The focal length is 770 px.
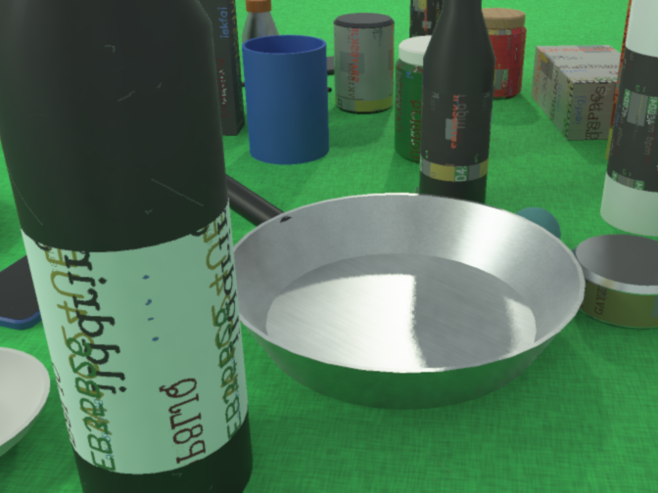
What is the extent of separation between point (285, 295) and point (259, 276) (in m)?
0.025

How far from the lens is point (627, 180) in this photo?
63.6cm

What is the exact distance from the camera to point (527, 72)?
111.1 cm

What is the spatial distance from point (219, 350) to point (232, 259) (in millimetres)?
42

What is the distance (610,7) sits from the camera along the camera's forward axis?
1.544 metres

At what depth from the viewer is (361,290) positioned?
570 millimetres

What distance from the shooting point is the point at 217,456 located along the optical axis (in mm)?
373

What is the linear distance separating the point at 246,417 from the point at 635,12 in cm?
43.5

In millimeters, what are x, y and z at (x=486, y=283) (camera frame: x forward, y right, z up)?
(574, 118, -27)

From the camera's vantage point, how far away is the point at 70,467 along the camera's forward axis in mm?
422

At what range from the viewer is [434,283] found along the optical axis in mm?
576

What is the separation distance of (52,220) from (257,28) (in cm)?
64.0

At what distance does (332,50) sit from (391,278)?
75.2 cm

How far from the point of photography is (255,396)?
0.470m

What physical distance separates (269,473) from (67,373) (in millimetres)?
125

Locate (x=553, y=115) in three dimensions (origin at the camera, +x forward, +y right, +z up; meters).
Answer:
(0.904, 0.266, 0.155)

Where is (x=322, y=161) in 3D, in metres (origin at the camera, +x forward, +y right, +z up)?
(0.813, -0.007, 0.089)

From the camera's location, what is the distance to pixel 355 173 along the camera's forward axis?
78.2cm
